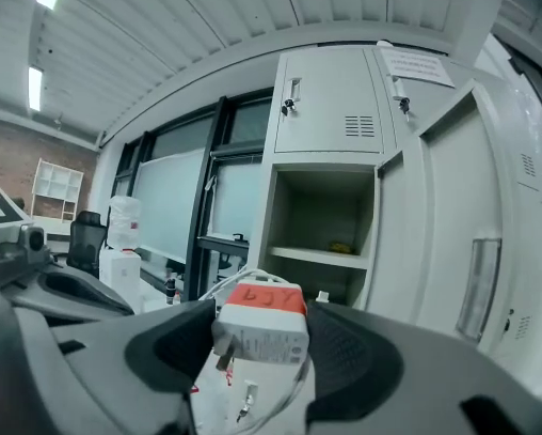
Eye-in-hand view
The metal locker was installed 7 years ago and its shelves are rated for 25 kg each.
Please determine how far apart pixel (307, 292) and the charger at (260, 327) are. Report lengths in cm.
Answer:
72.0
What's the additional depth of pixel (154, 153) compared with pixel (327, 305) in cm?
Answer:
201.6
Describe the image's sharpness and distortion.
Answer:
Slightly soft, with strong wide-angle distortion.
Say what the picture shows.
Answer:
A gripper holds a white power adapter with an orange-red label in front of a light-coloured metal locker with an open door, in a room with large dark-framed windows.
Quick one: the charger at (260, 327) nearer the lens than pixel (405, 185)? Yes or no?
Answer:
Yes.
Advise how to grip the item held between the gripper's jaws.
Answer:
Firmly by its sides, avoiding the prongs and cable.
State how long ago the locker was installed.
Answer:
7 years ago
